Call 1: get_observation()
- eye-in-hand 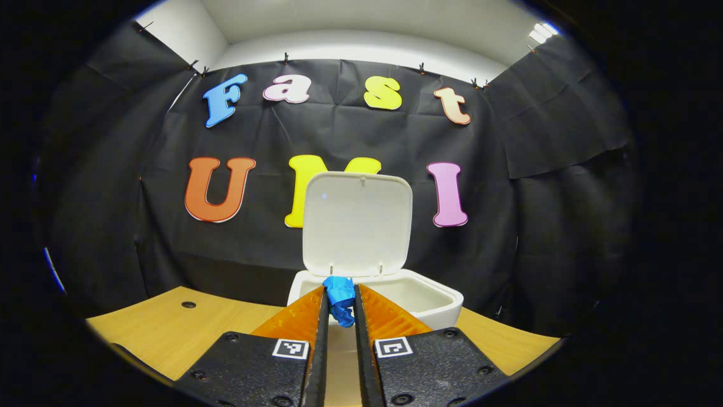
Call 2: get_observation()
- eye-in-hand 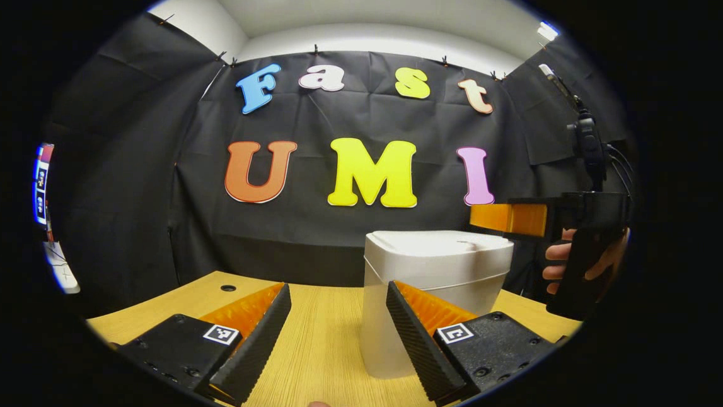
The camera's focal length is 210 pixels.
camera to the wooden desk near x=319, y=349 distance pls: 30.5cm
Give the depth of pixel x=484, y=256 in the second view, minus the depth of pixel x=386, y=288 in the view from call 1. -11.6cm
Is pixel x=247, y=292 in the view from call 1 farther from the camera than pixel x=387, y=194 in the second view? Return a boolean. false
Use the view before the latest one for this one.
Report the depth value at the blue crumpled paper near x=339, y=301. 12.4cm
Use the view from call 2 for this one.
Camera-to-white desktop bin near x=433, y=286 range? 20.2cm
